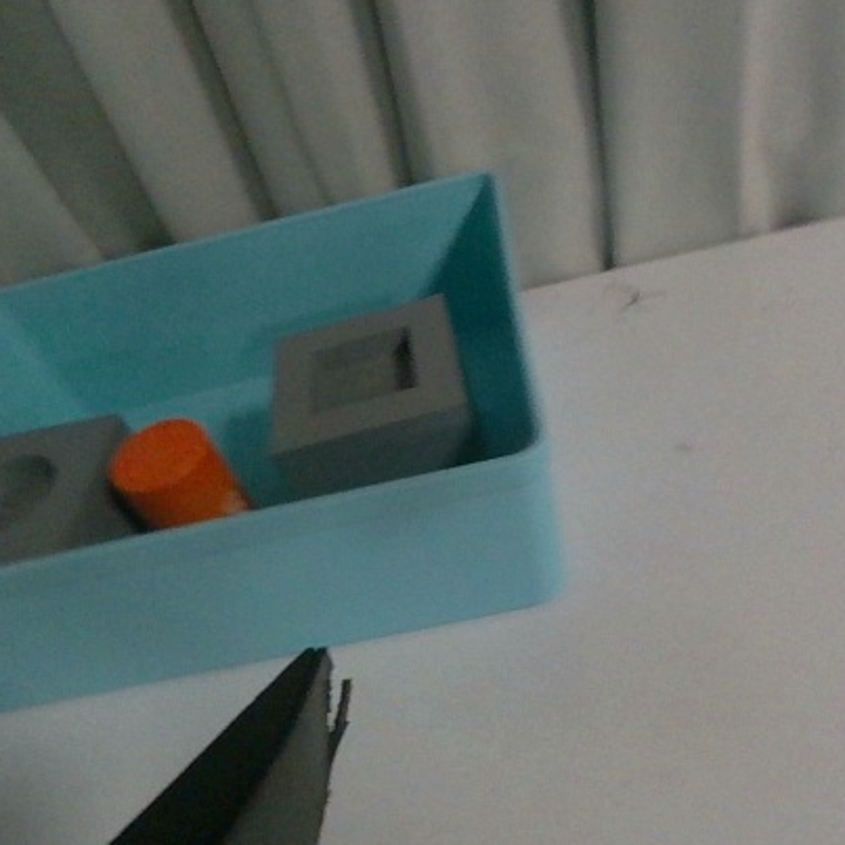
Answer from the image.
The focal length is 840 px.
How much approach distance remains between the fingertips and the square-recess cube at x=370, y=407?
26.2 cm.

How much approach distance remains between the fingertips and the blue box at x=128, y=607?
19.3 cm.

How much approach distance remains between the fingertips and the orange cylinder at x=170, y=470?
24.6 cm.

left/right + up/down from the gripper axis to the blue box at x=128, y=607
Left: 16.2 cm, down: 15.1 cm.

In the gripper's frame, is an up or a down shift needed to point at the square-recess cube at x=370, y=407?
Down.

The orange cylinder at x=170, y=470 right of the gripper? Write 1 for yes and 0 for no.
0

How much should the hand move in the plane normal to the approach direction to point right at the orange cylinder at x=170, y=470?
Left: 15.6 cm, down: 11.6 cm.

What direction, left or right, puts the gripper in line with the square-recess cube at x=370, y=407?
Left.

